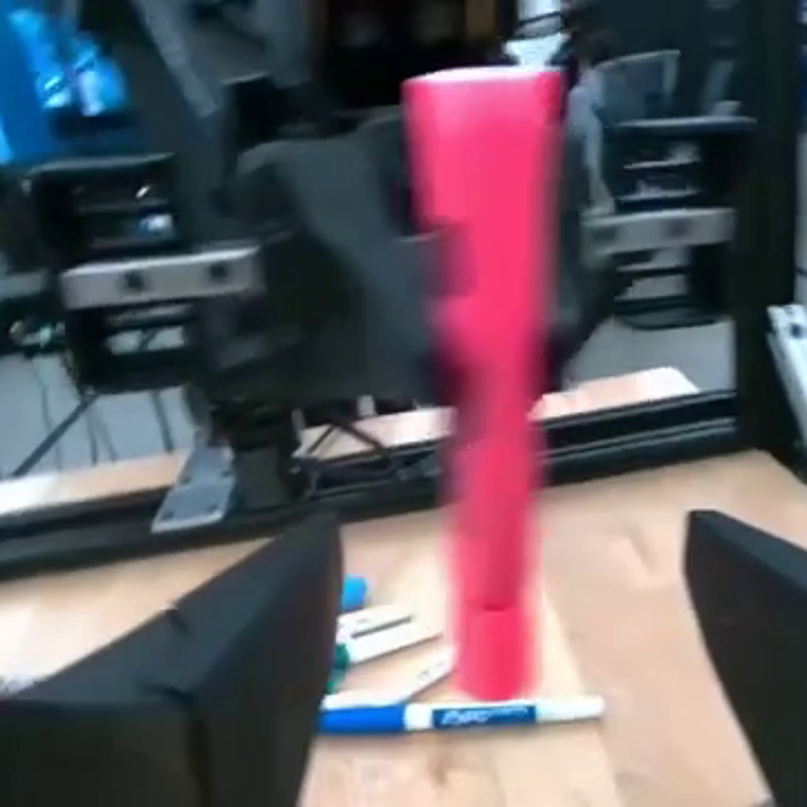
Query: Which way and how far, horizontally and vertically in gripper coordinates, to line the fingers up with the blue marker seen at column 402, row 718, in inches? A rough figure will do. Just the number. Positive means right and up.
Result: (-1, -8)
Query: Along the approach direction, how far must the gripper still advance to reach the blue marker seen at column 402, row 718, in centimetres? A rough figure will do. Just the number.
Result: 17
